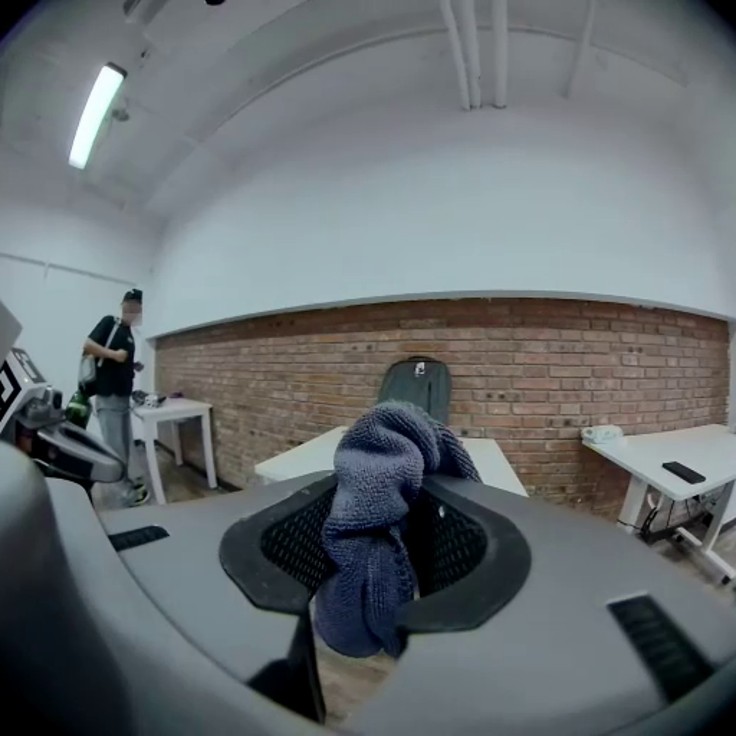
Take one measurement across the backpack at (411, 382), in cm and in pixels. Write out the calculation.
Actual size ≈ 31.0 cm
Edges: (383, 374), (451, 395)
Size in the image = √((451 - 383)² + (395 - 374)²) = 71 px
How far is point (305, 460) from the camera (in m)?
0.70
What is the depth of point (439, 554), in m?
0.07
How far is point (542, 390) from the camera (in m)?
0.85
